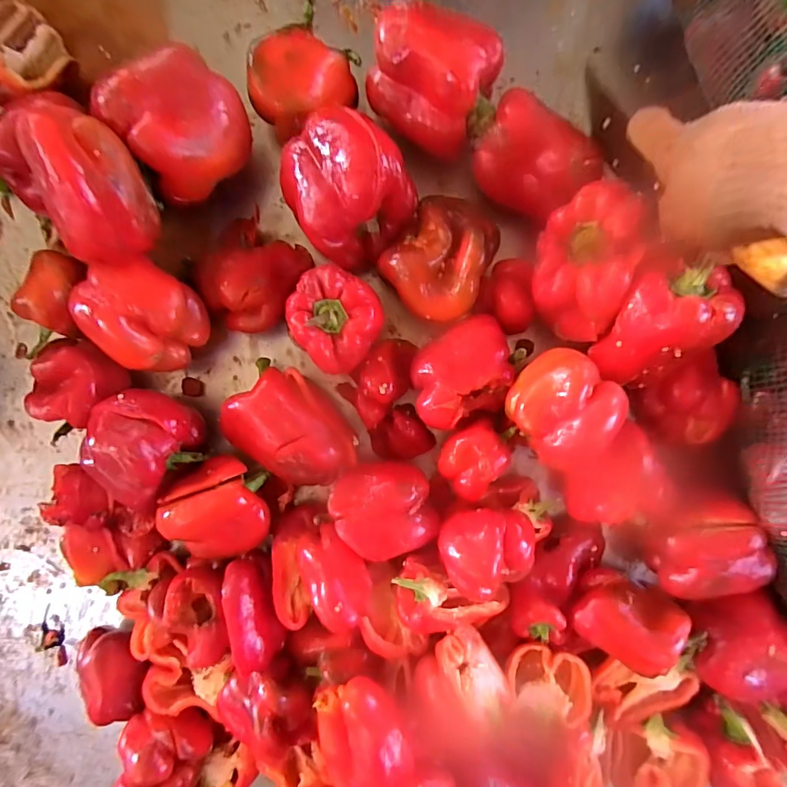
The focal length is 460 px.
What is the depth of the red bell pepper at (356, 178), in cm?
41.3
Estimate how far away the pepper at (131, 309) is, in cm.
43.8
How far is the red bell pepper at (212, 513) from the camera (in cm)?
46.5
